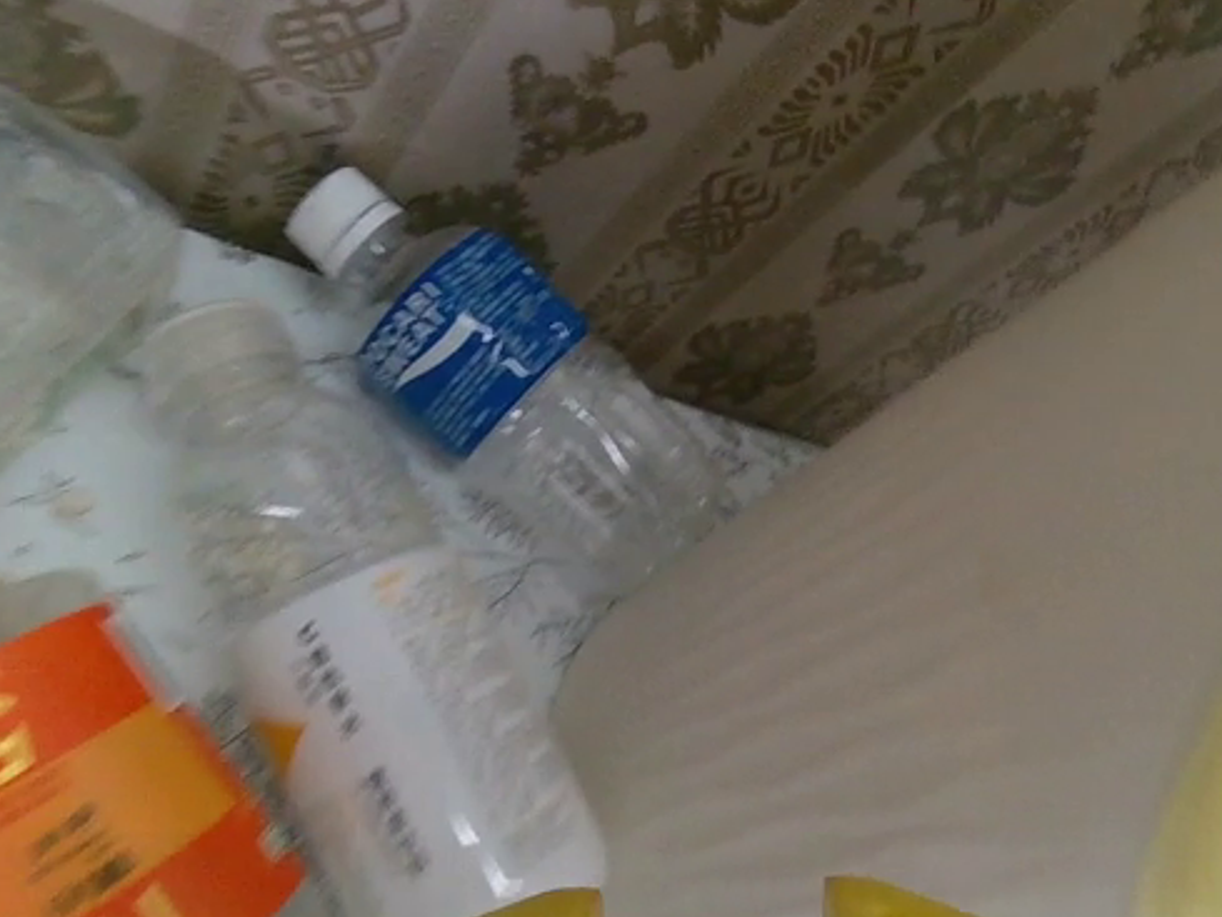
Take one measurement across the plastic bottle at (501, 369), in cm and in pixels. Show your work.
Physical span ≈ 6.3 cm
Edges: (433, 438), (569, 302)
Span in pixels = √((569 - 433)² + (438 - 302)²) = 192 px
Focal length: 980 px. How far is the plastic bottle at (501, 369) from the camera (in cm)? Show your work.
Distance = focal length · physical span / span in pixels = 980 · 6.3 / 192 = 32.2 cm
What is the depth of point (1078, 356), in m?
0.193
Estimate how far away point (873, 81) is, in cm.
30.6
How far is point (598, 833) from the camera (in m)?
0.262
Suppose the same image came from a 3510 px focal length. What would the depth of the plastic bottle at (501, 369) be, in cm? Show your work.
Distance = focal length · physical span / span in pixels = 3510 · 6.3 / 192 = 115.2 cm
